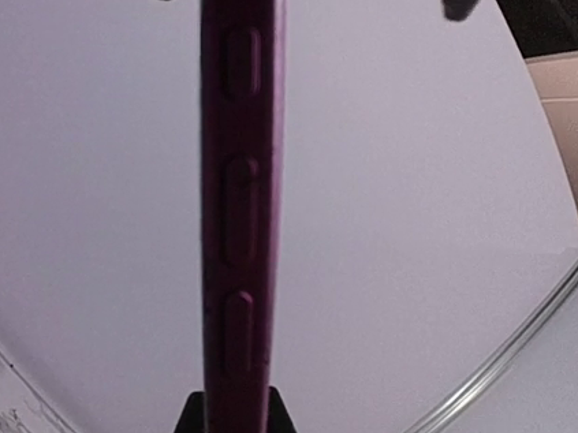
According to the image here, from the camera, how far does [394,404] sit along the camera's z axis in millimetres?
785

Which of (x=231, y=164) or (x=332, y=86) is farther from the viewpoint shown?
(x=332, y=86)

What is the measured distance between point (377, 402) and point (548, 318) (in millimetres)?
401

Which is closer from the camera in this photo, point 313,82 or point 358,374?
point 313,82

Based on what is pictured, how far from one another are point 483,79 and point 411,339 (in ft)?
1.478

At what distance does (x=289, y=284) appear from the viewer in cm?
67.2

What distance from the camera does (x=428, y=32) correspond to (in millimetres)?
685

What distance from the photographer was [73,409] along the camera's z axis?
59.0 cm

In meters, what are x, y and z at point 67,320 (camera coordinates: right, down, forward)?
(-0.291, 0.145, 0.572)

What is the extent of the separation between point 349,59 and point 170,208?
0.327 metres

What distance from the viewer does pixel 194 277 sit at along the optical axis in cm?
62.3

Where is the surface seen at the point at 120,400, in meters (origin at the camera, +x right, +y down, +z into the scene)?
(-0.233, 0.271, 0.615)

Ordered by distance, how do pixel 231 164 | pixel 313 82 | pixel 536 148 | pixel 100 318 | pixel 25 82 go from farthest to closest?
pixel 536 148, pixel 313 82, pixel 100 318, pixel 25 82, pixel 231 164

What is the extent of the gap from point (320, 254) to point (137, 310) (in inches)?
10.58

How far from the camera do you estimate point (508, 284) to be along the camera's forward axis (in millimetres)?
831

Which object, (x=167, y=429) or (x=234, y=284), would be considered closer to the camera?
(x=234, y=284)

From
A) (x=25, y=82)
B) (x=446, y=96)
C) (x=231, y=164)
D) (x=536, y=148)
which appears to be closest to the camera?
(x=231, y=164)

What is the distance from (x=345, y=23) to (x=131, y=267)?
17.76 inches

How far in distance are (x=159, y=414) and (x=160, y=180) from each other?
0.346 meters

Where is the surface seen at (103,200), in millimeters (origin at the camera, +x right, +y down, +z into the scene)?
(-235, -19, 565)

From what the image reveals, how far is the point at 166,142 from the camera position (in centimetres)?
58.1

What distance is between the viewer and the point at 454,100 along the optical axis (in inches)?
28.35

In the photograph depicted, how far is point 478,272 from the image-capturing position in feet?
2.612
